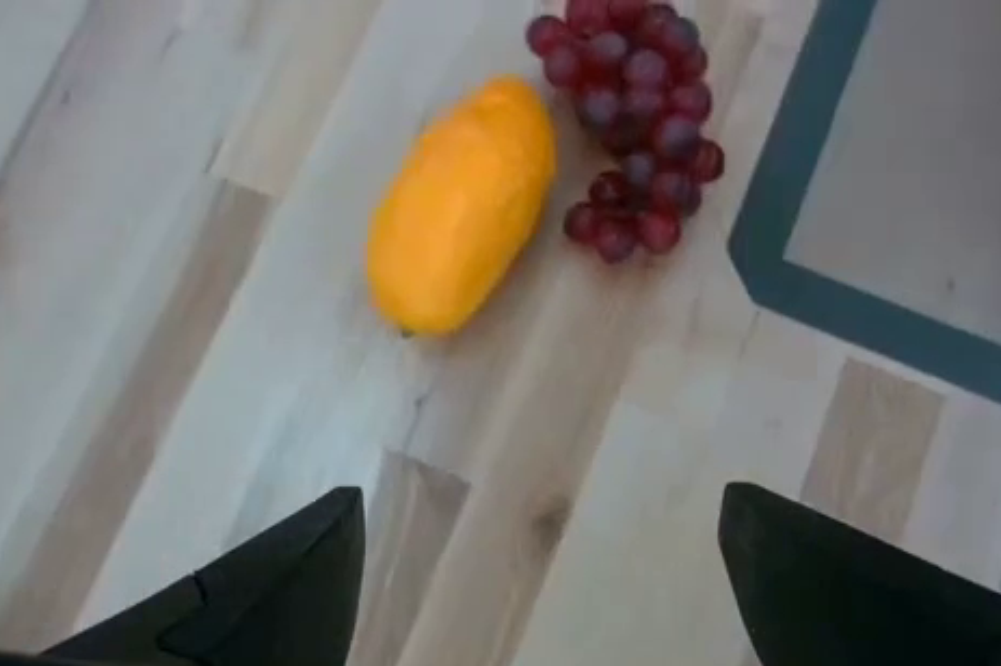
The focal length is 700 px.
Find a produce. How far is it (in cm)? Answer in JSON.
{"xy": [623, 52], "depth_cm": 29.0}
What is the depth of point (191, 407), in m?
0.306
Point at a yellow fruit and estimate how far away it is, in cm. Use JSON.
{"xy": [459, 208], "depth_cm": 27.4}
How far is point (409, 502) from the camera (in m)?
0.299
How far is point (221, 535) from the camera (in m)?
0.297
